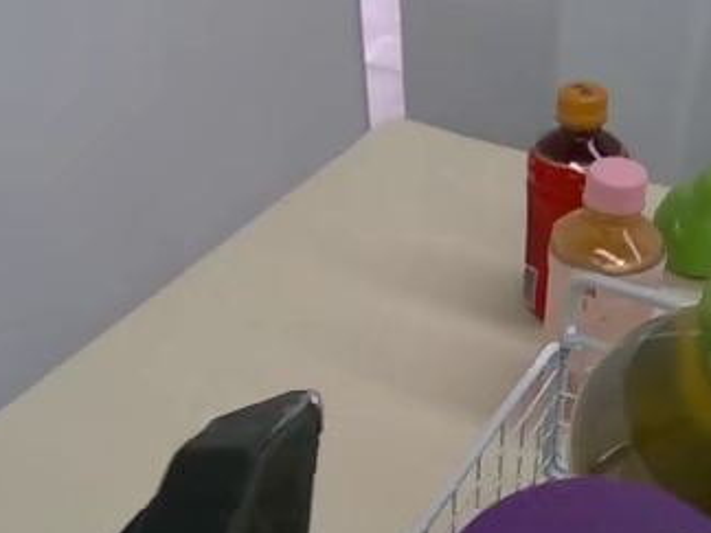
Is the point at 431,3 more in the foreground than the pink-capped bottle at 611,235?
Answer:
no
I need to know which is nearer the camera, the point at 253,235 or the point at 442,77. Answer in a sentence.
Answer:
Comparing the point at 253,235 with the point at 442,77, the nearer to the camera is the point at 253,235.
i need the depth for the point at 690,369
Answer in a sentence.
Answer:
The point at 690,369 lies at roughly 11.1 cm from the camera.
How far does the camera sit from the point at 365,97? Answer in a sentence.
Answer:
From where the picture was taken, the point at 365,97 is about 87.1 cm away.
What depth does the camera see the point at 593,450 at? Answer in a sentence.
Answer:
Judging by eye, the point at 593,450 is 12.4 cm from the camera.
